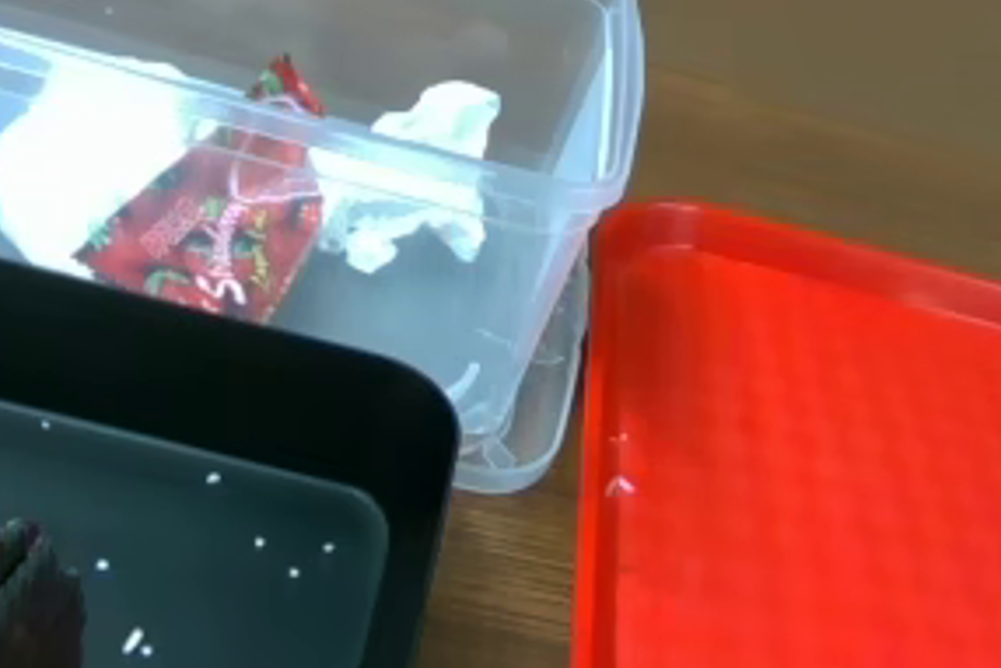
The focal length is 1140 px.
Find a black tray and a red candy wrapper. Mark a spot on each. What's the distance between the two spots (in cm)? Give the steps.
Black tray: pixel (225, 452), depth ~ 30.9 cm
Red candy wrapper: pixel (211, 239), depth ~ 32.4 cm
Gap across the image ~ 5.8 cm
Depth gap = 32.4 - 30.9 = 1.5 cm
Distance = sqrt(gap across the image**2 + depth gap**2) = sqrt(5.8**2 + 1.5**2) = 6.0 cm
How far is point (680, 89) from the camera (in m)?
0.611
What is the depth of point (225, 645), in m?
0.264
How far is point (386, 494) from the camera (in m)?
0.310
